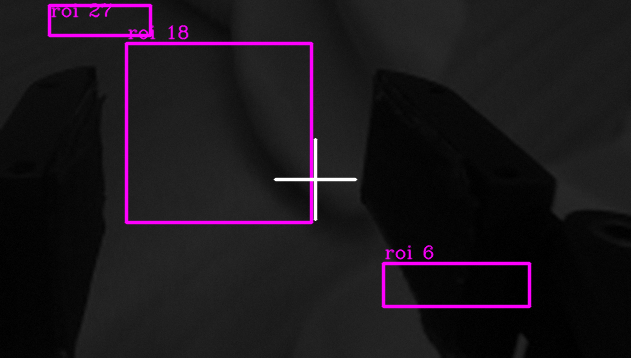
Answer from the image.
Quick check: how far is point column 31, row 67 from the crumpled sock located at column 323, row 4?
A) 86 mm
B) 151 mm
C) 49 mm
A
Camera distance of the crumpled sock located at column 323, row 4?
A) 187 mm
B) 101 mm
A
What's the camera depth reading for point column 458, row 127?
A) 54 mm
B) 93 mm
B
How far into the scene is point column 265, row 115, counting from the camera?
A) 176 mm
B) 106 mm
A
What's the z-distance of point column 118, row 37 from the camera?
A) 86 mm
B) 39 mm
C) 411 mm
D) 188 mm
D
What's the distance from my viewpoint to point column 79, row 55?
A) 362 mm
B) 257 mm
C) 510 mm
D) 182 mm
D
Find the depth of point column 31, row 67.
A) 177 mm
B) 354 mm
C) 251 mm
A
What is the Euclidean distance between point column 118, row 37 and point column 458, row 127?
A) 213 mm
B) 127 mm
B
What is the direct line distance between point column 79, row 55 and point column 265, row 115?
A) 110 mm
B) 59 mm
B
